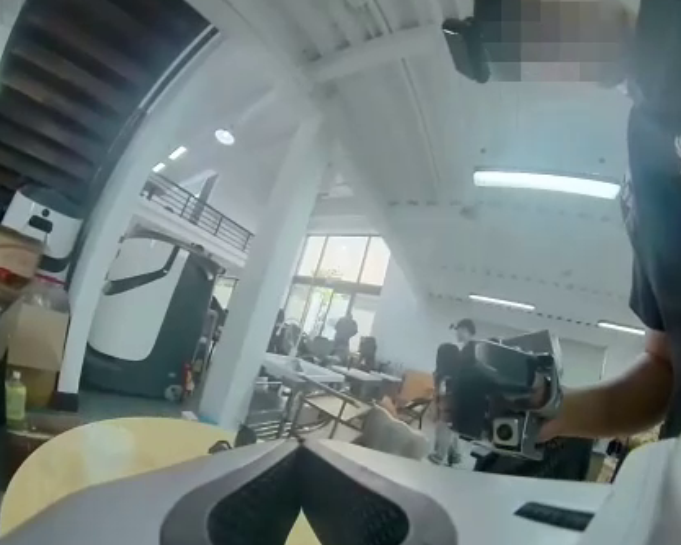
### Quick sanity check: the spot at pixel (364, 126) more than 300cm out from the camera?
No.

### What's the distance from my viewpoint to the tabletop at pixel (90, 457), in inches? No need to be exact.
It's 8in away.

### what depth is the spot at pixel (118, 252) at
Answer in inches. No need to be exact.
45in, roughly.

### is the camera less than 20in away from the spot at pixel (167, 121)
No.

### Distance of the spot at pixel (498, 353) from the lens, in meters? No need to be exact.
Roughly 0.19m from the viewpoint.

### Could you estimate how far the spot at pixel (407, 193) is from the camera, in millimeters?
Roughly 2864mm.

